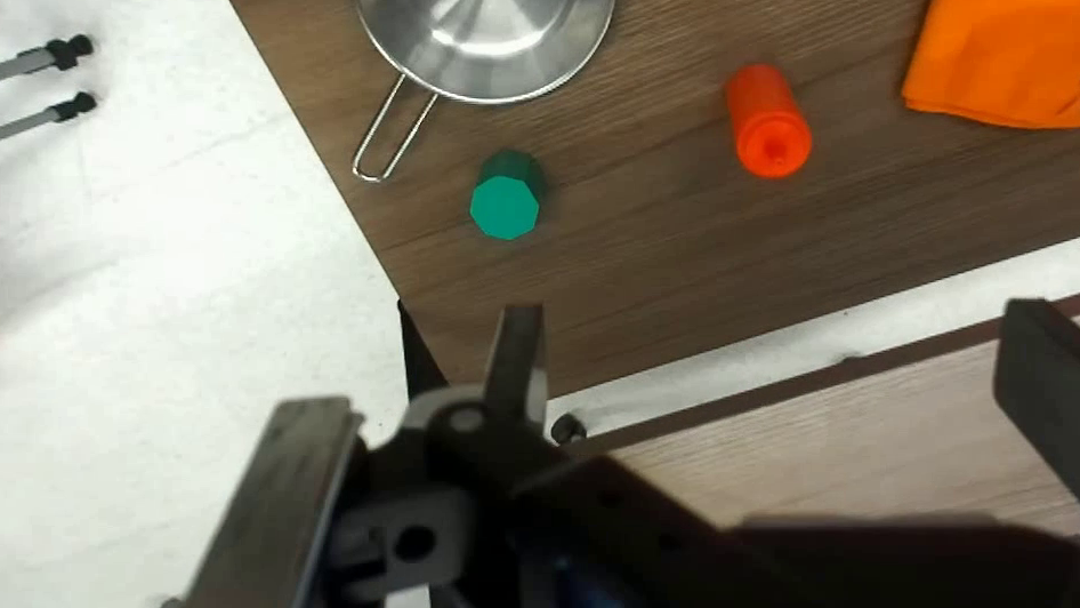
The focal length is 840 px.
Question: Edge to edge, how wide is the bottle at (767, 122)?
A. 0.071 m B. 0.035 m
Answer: B

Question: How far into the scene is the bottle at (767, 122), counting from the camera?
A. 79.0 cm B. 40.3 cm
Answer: B

